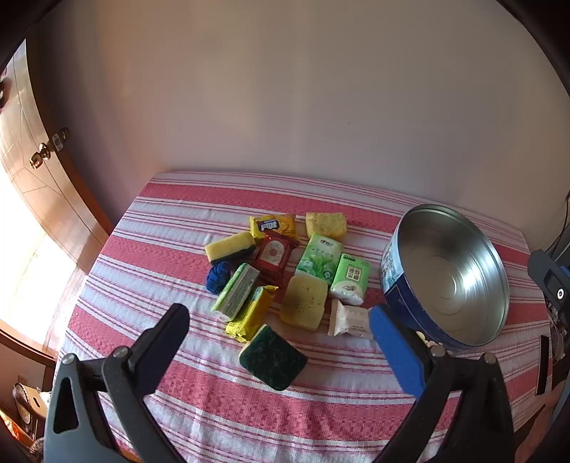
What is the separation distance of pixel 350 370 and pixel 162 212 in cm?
43.5

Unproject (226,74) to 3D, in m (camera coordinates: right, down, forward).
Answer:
(-0.099, -0.317, 0.313)

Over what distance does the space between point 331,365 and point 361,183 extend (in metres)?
0.36

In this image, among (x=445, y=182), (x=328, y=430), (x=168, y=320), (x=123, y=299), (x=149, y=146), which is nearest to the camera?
(x=168, y=320)

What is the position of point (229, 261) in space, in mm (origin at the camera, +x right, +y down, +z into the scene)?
(-68, 24, 296)

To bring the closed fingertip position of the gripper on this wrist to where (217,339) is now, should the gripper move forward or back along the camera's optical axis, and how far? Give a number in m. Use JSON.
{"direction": "forward", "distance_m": 0.130}

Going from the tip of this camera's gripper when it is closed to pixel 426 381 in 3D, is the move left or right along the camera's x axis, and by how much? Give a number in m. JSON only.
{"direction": "right", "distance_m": 0.052}

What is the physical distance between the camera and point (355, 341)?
0.26 m

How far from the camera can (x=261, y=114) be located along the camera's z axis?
14.61 inches

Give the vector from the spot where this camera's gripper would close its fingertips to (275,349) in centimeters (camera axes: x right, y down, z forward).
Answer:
(-0.3, 7.8, 8.4)

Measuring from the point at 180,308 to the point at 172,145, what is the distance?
518 millimetres

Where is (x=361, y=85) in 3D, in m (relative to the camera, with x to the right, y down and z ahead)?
(0.138, -0.263, 0.275)

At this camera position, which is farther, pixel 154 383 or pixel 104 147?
pixel 104 147

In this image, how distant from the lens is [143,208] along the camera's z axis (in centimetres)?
42.0

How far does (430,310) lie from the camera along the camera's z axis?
0.27 metres

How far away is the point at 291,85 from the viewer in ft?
1.02

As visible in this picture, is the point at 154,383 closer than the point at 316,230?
Yes

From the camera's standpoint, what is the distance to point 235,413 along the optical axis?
203 mm

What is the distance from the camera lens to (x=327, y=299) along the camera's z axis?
28.9 centimetres

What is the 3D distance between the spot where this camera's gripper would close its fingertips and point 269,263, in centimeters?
17.2

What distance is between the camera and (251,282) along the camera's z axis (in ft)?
0.86

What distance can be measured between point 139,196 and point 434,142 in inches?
25.69

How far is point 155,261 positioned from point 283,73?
39.2 cm

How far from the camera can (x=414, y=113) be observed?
0.913 feet

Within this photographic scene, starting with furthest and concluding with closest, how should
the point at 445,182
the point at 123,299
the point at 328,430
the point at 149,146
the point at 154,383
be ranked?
1. the point at 149,146
2. the point at 445,182
3. the point at 123,299
4. the point at 328,430
5. the point at 154,383

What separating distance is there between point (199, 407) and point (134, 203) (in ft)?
1.47

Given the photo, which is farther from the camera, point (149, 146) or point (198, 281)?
point (149, 146)
